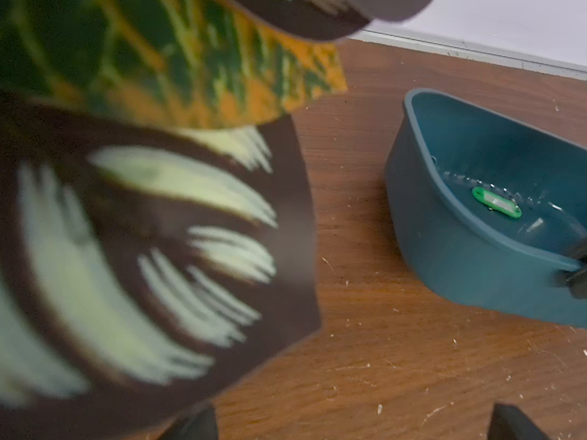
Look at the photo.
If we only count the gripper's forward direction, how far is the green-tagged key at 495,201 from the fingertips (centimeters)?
The green-tagged key at 495,201 lies ahead of the gripper tips, along the gripper axis, by 23.6 cm.
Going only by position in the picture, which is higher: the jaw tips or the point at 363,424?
In the picture, the jaw tips appear higher than the point at 363,424.
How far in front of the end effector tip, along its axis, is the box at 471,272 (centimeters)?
The axial distance from the jaws to the box at 471,272 is 10.5 cm.
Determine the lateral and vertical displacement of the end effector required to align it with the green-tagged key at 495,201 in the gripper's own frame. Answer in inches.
The sideways and vertical offset from the gripper's axis to the green-tagged key at 495,201 is 5.4 in to the right and 2.3 in down.
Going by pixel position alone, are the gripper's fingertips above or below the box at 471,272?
In the photo, the gripper's fingertips are below the box at 471,272.
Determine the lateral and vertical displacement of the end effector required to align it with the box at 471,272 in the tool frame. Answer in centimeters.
To line the gripper up with the box at 471,272 in its own frame, it should move 7.1 cm to the right and 3.6 cm down.
